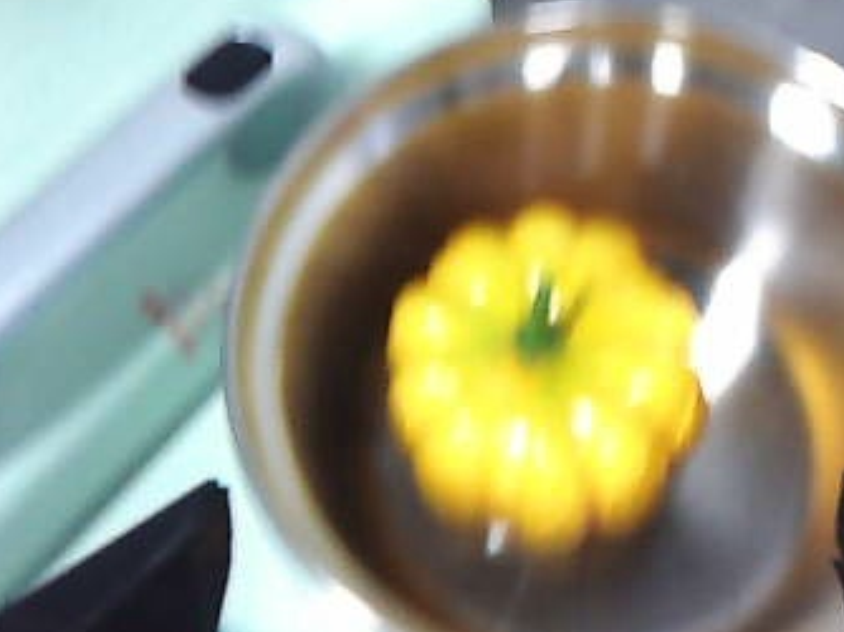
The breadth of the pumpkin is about 7.7 cm.
